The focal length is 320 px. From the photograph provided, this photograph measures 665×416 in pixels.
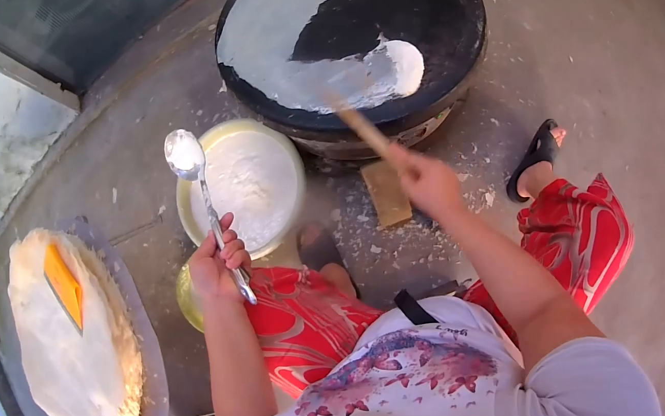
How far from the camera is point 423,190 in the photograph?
1.452 feet

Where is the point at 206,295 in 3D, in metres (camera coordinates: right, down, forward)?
(-0.148, 0.106, 0.346)

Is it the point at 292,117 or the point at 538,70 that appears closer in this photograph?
the point at 292,117

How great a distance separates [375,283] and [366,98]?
0.463 meters

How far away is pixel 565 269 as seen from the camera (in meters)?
0.386

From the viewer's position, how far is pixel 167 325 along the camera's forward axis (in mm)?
831

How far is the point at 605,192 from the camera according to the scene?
1.333 feet

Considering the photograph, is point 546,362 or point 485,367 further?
point 485,367

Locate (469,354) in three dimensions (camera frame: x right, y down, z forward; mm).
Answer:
(135, 149, 271)

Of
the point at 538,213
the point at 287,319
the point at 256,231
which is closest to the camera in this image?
the point at 287,319

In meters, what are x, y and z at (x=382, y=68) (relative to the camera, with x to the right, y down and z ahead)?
(0.091, -0.248, 0.521)

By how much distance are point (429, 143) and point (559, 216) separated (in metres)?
0.411

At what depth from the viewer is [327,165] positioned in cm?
77.8

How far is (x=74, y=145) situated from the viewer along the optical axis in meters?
1.012

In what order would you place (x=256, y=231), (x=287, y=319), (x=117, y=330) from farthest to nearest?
(x=256, y=231) > (x=117, y=330) > (x=287, y=319)

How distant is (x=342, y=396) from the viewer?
276 mm

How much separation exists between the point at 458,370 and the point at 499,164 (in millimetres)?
686

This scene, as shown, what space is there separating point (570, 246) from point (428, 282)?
1.344 ft

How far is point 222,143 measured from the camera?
760mm

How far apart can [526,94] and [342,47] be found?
24.75 inches

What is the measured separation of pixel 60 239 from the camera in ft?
1.533

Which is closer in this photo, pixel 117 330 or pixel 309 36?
pixel 117 330

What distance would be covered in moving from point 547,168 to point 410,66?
45.5 centimetres
